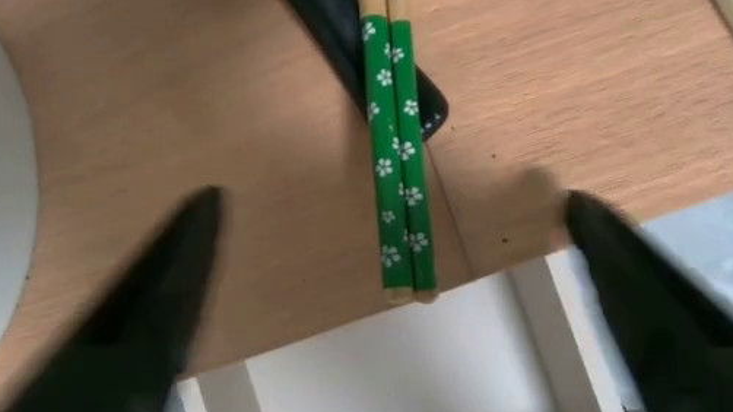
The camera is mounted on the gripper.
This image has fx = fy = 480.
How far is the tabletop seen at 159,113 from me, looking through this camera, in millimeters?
The tabletop seen at 159,113 has a depth from the camera of 155mm.
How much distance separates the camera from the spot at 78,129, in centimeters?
The spot at 78,129 appears at a camera distance of 15.5cm.
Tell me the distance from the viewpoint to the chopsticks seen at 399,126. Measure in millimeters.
Along the camera's viewing axis, the chopsticks seen at 399,126 is 138mm out.
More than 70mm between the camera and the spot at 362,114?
Yes.
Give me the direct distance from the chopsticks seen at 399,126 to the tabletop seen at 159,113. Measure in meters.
The straight-line distance between the chopsticks seen at 399,126 and the tabletop seen at 159,113 is 0.079m.
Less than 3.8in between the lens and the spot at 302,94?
No.
